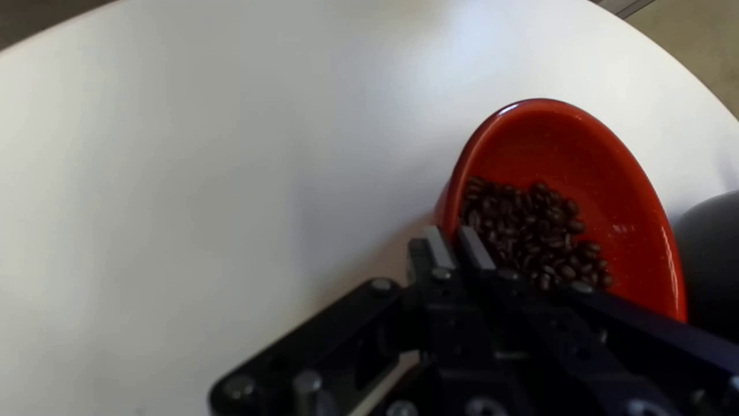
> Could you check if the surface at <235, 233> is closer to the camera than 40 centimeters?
Yes
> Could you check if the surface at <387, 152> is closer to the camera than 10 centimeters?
No
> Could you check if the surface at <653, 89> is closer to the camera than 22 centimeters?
No
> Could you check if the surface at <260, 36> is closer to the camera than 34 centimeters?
Yes
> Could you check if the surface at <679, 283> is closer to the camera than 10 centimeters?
No
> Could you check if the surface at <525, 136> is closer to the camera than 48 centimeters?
Yes
